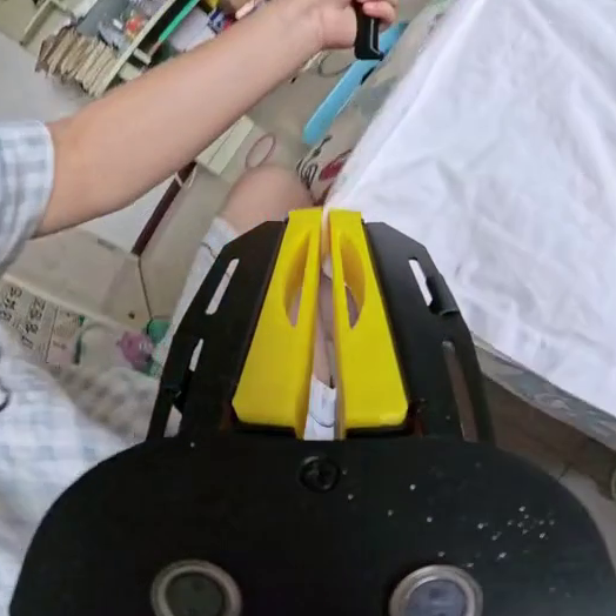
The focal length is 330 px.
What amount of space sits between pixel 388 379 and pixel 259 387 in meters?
0.027

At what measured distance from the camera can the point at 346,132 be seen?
0.507 metres

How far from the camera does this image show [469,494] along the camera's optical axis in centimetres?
4.9

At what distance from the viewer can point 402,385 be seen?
7.0 centimetres

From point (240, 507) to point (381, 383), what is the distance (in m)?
0.037

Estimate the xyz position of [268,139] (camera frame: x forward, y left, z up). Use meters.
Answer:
(2.031, 0.281, 1.118)

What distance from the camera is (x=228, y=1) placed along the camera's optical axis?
1676mm

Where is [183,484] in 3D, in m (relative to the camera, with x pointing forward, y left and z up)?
(0.052, 0.021, -0.031)

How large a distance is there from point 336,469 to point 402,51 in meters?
0.677

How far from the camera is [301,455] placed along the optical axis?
56 millimetres

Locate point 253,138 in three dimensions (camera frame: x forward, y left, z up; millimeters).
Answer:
(2221, 425, 1233)

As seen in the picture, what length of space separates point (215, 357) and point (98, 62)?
252.0cm

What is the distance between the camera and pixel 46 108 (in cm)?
187.4

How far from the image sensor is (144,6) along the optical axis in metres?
1.448

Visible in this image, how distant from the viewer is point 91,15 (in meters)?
1.467

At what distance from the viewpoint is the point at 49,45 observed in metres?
1.319
